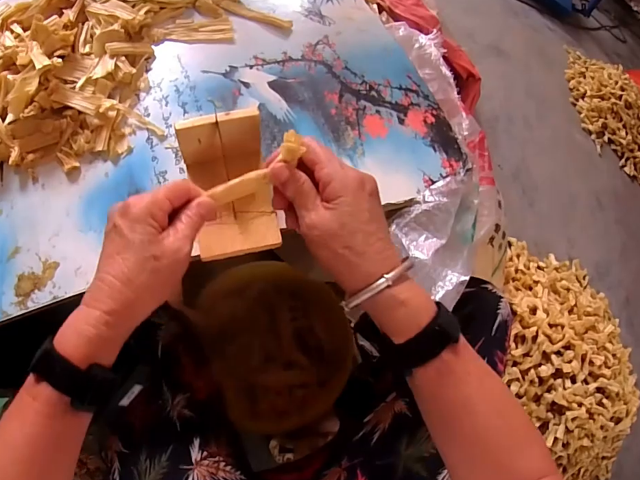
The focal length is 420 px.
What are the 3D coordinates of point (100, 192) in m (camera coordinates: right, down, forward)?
(-0.212, -0.056, 0.380)

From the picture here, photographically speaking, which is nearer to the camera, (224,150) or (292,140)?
(292,140)

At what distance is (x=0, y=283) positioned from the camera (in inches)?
12.96

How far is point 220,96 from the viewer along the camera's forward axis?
440 millimetres

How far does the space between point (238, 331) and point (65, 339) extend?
1.432 feet

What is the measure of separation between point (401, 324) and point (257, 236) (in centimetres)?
15.3

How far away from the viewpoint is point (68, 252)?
1.147 ft

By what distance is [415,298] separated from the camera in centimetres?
29.3

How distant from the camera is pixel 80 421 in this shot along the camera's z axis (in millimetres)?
236

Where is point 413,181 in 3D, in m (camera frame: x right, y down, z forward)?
(0.099, -0.063, 0.435)

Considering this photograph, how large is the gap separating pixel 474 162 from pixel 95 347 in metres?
0.433

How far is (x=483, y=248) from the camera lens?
71.7cm

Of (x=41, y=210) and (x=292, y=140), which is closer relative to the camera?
(x=292, y=140)

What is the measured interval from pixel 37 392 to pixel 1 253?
0.205m

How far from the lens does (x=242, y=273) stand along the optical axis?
2.268ft

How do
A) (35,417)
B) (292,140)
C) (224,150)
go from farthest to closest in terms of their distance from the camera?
(224,150)
(292,140)
(35,417)

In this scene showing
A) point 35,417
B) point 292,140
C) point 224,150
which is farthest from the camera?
point 224,150

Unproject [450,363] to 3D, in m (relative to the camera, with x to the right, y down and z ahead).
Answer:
(0.096, 0.082, 0.285)

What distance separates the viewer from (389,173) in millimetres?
433

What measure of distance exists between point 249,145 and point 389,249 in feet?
0.506

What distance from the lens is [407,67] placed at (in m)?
0.496

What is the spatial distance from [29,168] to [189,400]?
0.324 metres
